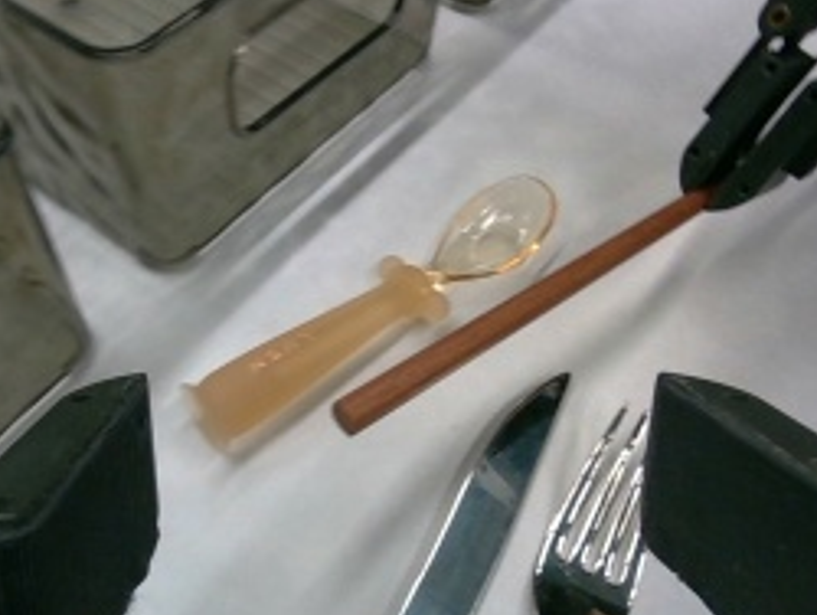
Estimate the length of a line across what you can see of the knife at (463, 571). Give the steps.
True size ≈ 1.4 cm
Edge pixels: (432, 557), (485, 582)
Size in pixels = √((485 - 432)² + (582 - 557)²) = 59 px
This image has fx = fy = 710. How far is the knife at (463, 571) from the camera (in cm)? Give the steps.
Distance = focal length · true size / size in pixels = 710 · 1.4 / 59 = 16.8 cm
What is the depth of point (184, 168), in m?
0.193
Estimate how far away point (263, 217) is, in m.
0.233
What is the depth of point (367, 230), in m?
0.232
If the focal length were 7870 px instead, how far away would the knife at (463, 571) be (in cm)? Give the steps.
Distance = focal length · true size / size in pixels = 7870 · 1.4 / 59 = 186.7 cm
